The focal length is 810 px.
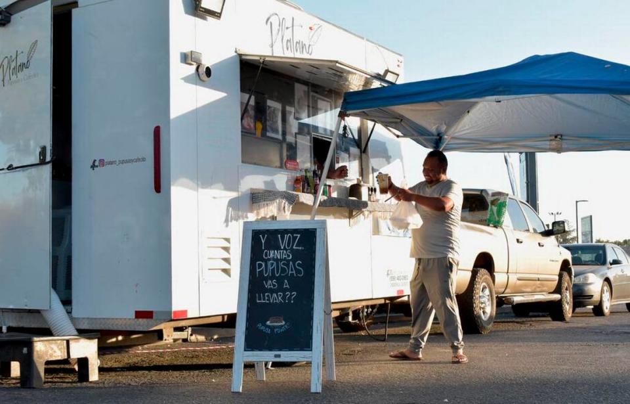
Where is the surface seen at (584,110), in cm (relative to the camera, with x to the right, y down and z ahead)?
(280, -95, 846)

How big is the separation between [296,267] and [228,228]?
0.75 m

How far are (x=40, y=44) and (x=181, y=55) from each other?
130 cm

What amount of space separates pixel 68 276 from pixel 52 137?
123 centimetres

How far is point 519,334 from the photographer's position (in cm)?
1046

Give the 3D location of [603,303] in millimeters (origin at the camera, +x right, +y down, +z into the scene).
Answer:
(5214, 1839, 14703)

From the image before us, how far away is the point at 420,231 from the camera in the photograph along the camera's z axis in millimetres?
7391

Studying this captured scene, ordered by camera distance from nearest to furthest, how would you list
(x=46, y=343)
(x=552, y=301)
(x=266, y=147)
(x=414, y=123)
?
(x=46, y=343) < (x=266, y=147) < (x=414, y=123) < (x=552, y=301)

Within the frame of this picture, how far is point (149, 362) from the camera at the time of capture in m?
8.15

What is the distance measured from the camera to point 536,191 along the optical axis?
2091 cm

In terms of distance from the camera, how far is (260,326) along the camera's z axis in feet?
20.0

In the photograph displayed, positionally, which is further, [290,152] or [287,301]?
[290,152]

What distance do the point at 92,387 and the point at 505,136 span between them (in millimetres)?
5815

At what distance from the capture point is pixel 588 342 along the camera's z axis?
9.23 m

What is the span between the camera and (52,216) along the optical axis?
6.98m

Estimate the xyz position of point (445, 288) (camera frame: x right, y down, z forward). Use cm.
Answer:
(115, 76, 717)

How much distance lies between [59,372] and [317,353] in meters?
2.81

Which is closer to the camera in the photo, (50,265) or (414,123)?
(50,265)

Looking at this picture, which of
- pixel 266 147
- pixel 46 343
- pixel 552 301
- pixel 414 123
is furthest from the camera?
pixel 552 301

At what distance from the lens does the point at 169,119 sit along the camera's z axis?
6168 millimetres

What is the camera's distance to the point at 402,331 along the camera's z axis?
11.5 metres

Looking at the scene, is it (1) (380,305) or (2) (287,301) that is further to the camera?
(1) (380,305)

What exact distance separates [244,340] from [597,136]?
5.11 meters
